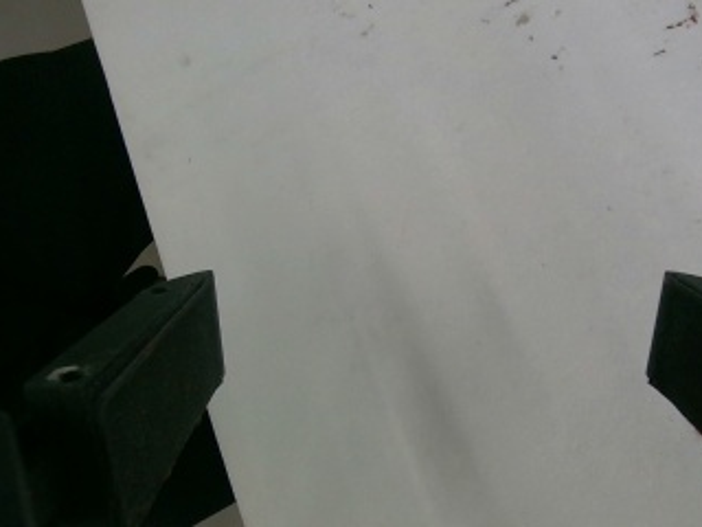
Judging by depth only, is the surface at (14,337) nearer to the viewer than the surface at (128,38)? Reply YES or NO.
=> NO.
Depth of the surface at (646,183) from the viewer?
=> Approximately 6.8 inches.
Of the two, the surface at (503,167) and the surface at (580,473), which is closest to the camera?
=> The surface at (580,473).
What's the distance to the surface at (512,95) from the camera position?
=> Approximately 7.6 inches.
So how far away from us is the surface at (575,55) in this picture?
=> Approximately 7.5 inches.
Length of the straight line joining the surface at (646,183) and the surface at (512,95)?
=> Approximately 2.5 inches.
